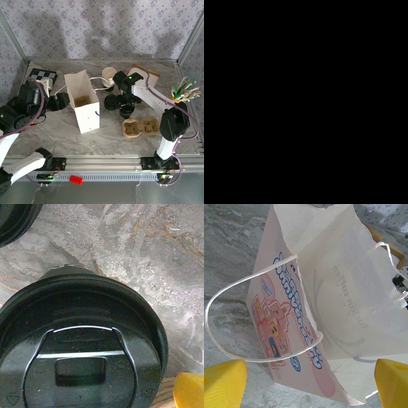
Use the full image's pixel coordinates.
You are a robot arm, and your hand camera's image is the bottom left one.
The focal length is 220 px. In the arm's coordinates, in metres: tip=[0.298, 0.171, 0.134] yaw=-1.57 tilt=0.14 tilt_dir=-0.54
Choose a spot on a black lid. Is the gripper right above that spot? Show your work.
Black lid: at (75, 361)
Spot straight below the gripper: (84, 384)
Gap right in the picture ≈ -0.003 m
Gap up in the picture ≈ 0.016 m
Picture right, in the arm's axes = (cos(yaw), sin(yaw)) = (cos(-1.57), sin(-1.57)) = (0.001, -1.000)
Picture up, in the arm's axes = (-sin(yaw), cos(yaw)) = (1.000, 0.001)
Move = gap right × picture right + gap up × picture up = -0.003 × (0.001, -1.000) + 0.016 × (1.000, 0.001) = (0.016, 0.003) m
Goal = tip + move = (0.298, 0.171) + (0.016, 0.003) = (0.314, 0.174) m
Distance to move = √(0.016² + 0.003²) = 0.016 m
Lined up (within 0.02 m)? 0.016 < 0.02, so yes
